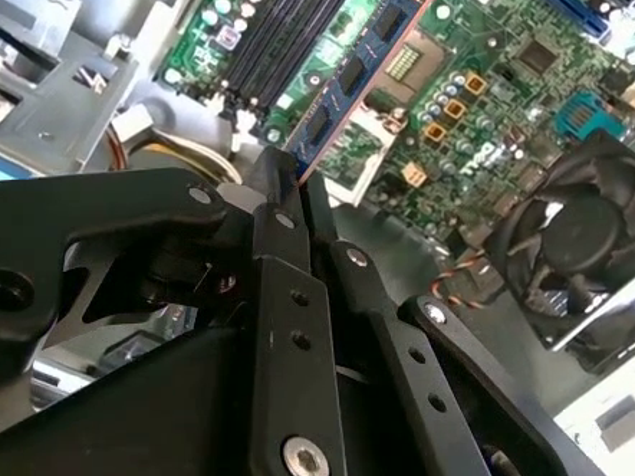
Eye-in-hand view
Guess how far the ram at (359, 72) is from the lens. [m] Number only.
0.145
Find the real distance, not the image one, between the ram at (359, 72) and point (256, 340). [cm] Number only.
8.9
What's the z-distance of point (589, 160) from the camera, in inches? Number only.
12.4
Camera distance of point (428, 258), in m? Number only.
0.403
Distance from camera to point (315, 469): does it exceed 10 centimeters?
Nope
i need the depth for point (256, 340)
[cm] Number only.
7.9
